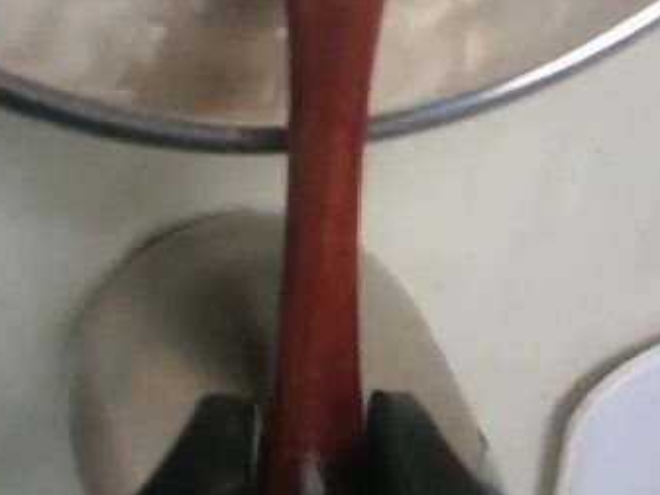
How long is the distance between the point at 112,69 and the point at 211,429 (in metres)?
0.040

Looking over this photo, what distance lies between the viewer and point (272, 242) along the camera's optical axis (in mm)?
191

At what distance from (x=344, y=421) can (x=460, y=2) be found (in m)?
0.054

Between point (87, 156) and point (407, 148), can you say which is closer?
point (87, 156)

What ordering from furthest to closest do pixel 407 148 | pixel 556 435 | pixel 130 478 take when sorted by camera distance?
pixel 556 435 → pixel 407 148 → pixel 130 478

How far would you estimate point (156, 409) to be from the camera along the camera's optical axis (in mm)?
165

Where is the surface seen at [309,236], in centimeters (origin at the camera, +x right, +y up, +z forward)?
(-0.2, 0.1, 10.1)

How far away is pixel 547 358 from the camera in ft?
0.983

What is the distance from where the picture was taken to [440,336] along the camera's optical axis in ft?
0.882

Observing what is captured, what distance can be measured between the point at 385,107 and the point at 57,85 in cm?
3.7

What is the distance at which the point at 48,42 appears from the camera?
98 millimetres

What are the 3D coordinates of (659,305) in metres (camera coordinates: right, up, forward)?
(0.102, -0.018, 0.304)

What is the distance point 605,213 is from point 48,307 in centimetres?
14.6

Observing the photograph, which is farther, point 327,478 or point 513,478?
point 513,478

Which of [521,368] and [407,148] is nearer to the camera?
[407,148]

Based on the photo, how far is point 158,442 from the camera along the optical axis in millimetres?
161

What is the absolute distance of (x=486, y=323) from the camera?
273 millimetres

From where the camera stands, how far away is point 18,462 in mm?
233

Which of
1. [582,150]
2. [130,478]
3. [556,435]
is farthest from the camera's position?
[556,435]

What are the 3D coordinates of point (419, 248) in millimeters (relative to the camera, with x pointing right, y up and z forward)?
(22, 0, 238)

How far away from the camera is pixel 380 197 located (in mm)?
220

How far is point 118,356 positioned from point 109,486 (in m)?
0.023

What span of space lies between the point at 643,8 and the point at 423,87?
0.028 m
